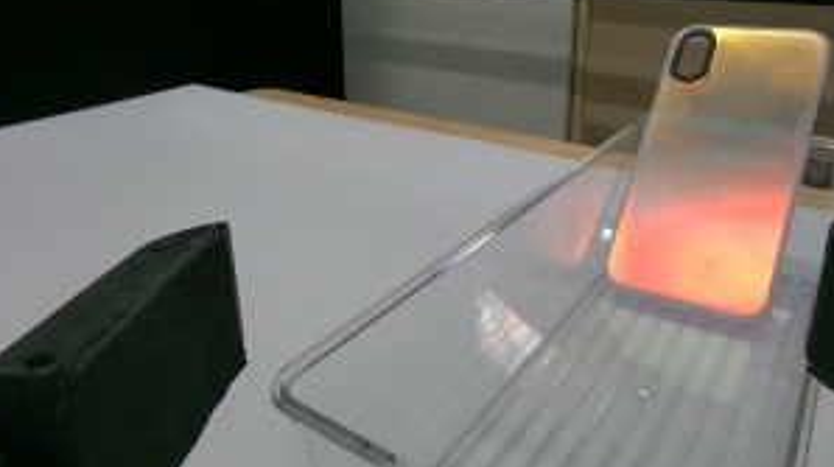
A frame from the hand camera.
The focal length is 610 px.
> What's the phone case's width? (Unit: inches)
2.8
> Camera-to-phone case range? (Unit: inches)
11.2
